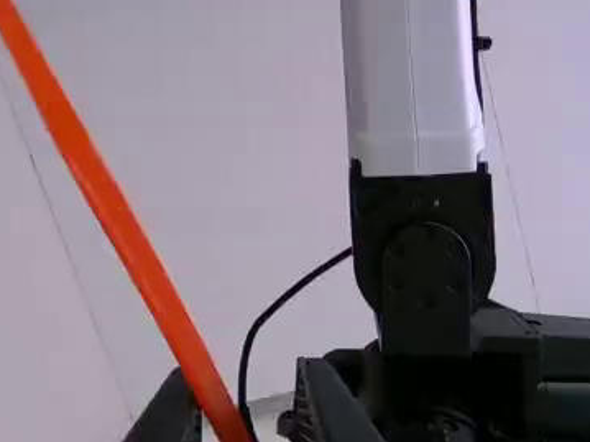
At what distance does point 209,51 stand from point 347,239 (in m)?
0.308

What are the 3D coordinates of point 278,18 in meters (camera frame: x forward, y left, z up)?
(0.783, 0.020, 0.251)

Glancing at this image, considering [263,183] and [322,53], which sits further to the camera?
[263,183]

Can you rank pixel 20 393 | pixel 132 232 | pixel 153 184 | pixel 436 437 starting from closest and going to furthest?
pixel 132 232 → pixel 436 437 → pixel 20 393 → pixel 153 184

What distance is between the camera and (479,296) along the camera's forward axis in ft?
0.878

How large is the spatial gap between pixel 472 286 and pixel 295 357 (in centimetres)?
69.6

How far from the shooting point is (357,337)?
3.038 feet

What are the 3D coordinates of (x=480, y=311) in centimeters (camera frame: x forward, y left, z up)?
(30.1, -8.3, -4.0)

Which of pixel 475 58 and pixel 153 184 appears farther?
pixel 153 184

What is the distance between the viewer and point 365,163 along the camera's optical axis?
0.268 metres

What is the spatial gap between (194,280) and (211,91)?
0.264 meters

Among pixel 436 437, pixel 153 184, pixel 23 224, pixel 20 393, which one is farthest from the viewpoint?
pixel 153 184

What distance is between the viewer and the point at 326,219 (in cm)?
87.0

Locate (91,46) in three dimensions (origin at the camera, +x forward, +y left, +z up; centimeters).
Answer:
(79.3, 26.1, 22.2)

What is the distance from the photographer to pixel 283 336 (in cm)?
92.8

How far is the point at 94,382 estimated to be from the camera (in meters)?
0.880

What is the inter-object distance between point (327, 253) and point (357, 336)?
0.129 meters

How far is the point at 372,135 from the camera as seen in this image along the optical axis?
0.267 metres

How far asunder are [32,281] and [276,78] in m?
0.393

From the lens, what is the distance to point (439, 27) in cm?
25.8

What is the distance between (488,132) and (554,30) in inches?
5.71

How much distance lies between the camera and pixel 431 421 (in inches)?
10.56

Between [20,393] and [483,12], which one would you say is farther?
[483,12]
